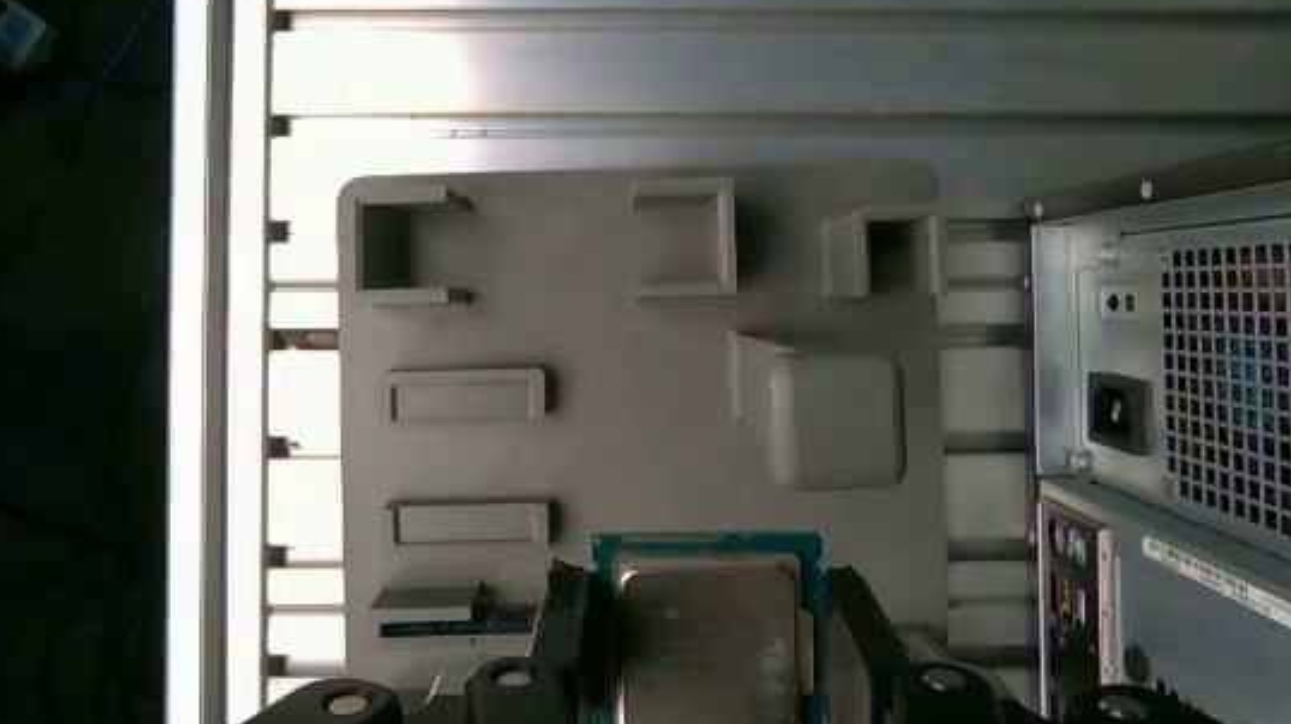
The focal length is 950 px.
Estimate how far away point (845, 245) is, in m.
0.318
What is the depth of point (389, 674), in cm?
33.8
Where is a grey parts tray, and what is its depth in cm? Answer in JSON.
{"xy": [589, 353], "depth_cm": 34.2}
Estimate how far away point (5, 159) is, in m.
1.171
